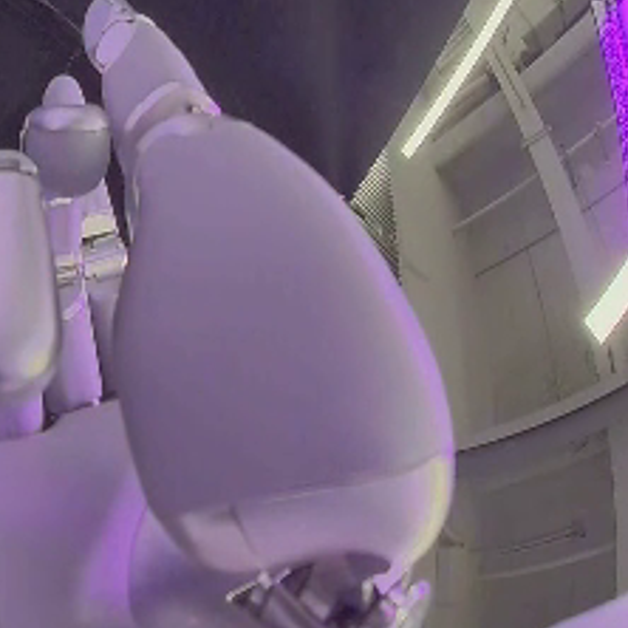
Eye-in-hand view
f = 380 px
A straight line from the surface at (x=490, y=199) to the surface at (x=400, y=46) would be 2.00 m long.
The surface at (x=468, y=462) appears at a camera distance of 2.08 m.
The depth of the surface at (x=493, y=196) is 2.78 m.
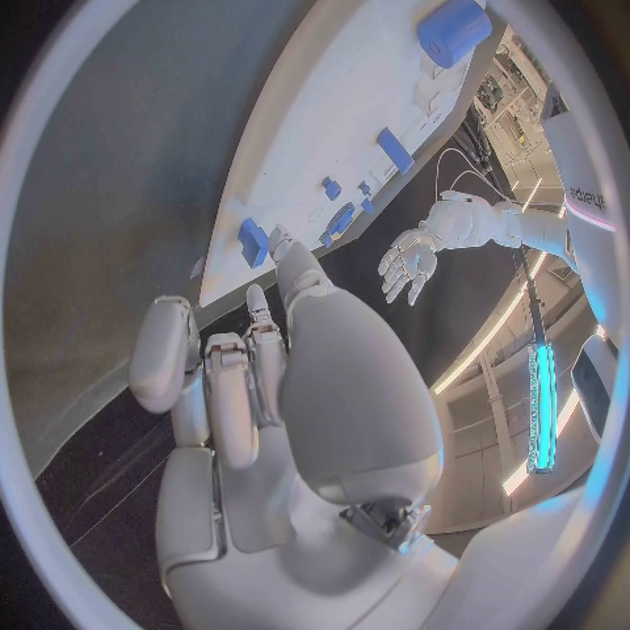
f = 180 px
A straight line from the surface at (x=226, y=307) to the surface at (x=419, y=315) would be 1.15 m long.
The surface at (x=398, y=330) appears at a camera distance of 1.08 m.
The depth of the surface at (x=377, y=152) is 0.15 m.
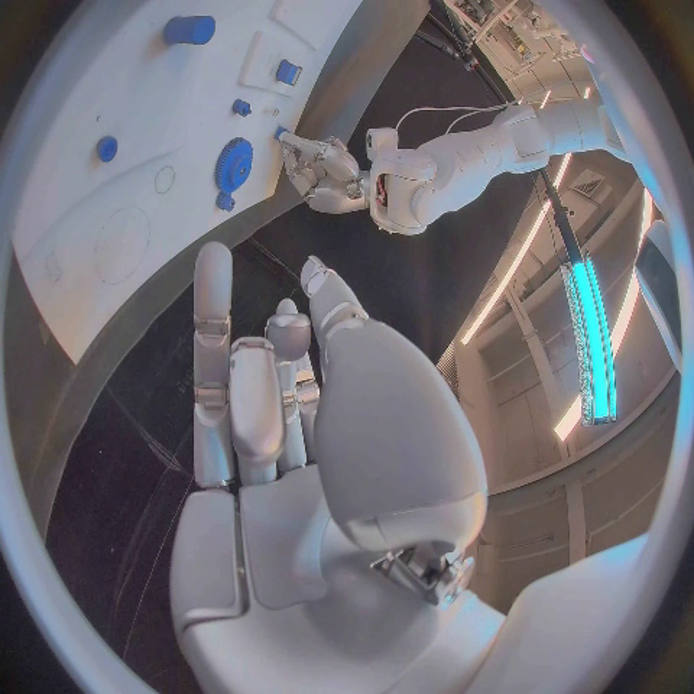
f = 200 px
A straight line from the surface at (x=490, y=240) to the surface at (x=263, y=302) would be 1.28 m long.
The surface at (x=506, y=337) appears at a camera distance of 2.22 m.
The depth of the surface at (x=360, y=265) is 1.00 m.
